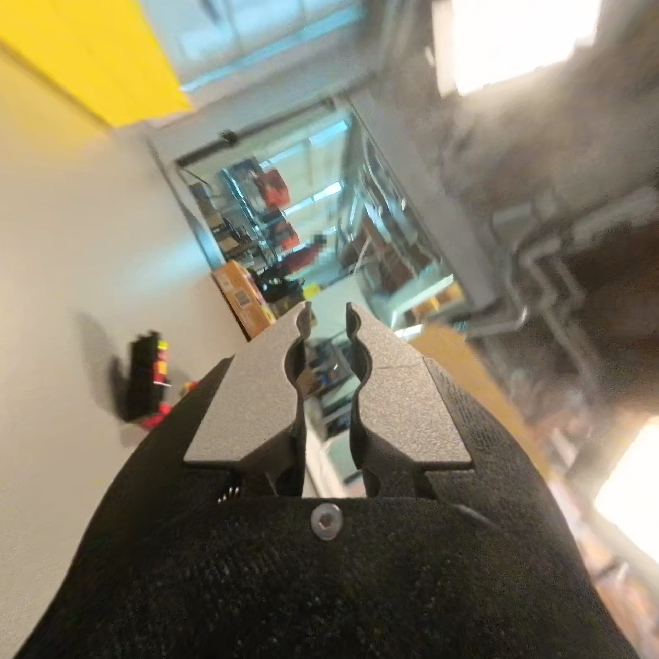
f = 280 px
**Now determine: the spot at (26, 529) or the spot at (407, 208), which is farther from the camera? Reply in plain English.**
The spot at (407, 208), it's more distant.

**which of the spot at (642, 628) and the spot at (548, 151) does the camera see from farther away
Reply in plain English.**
Looks like the spot at (642, 628).

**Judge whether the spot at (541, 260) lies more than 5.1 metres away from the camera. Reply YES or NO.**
NO.

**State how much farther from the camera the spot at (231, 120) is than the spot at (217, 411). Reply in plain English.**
Around 2.84 metres deeper.

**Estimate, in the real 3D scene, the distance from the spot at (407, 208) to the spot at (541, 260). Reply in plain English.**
1.75 metres or so.

